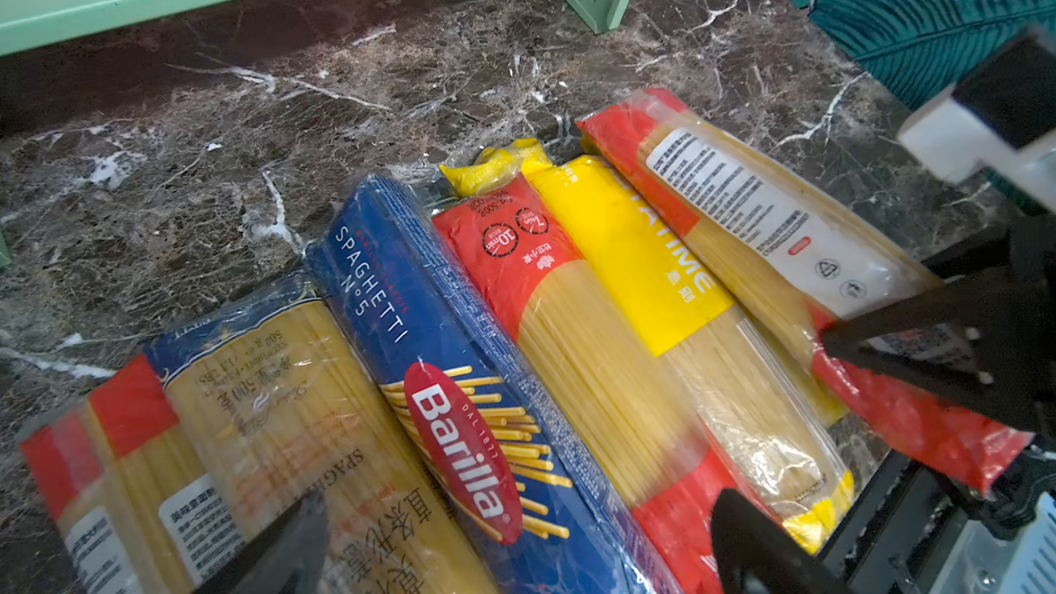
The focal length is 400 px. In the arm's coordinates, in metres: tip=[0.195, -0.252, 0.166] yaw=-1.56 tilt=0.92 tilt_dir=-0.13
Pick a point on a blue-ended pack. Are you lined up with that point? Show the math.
Blue-ended pack: pixel (593, 591)
Where the gripper would land if it went straight down: (478, 501)
Offset right in the picture ≈ 0.045 m
Offset up in the picture ≈ -0.030 m
Picture right, in the arm's axes = (cos(yaw), sin(yaw)) = (cos(-1.56), sin(-1.56)) = (0.011, -1.000)
Picture up, in the arm's axes = (-sin(yaw), cos(yaw)) = (1.000, 0.011)
Move = offset right × picture right + offset up × picture up = 0.045 × (0.011, -1.000) + (-0.030) × (1.000, 0.011) = (-0.030, -0.045) m
Target = tip + move = (0.195, -0.252) + (-0.030, -0.045) = (0.165, -0.297) m
Distance to move = √((-0.030)² + (-0.045)²) = 0.054 m
Lined up (within 0.02 m)? 0.054 ≥ 0.02, so no
